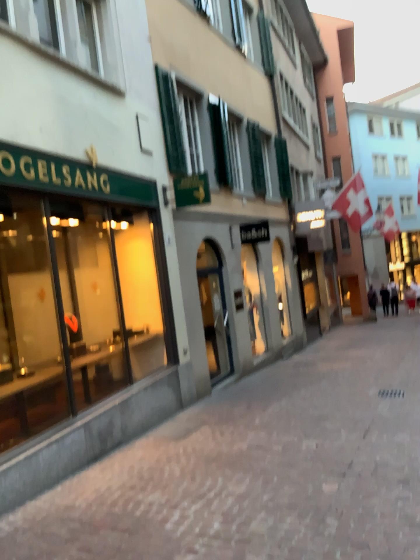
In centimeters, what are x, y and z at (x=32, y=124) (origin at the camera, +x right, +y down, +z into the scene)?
(-161, -137, 428)

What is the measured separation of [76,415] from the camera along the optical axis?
474cm

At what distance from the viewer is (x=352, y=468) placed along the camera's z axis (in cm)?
388

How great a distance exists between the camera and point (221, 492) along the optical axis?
363 centimetres

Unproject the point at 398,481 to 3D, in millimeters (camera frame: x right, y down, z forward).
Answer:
(1438, 1577, 3557)

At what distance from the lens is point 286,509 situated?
3.23 metres

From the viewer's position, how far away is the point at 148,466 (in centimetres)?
437

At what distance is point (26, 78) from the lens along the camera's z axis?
14.0 ft

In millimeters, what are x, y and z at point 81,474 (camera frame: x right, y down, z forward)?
(-1188, 1863, 4340)

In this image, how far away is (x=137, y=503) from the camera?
359 centimetres

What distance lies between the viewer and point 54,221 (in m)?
4.70

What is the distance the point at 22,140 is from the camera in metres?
4.21

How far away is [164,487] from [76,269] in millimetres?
2365

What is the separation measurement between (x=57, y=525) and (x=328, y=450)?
2406mm
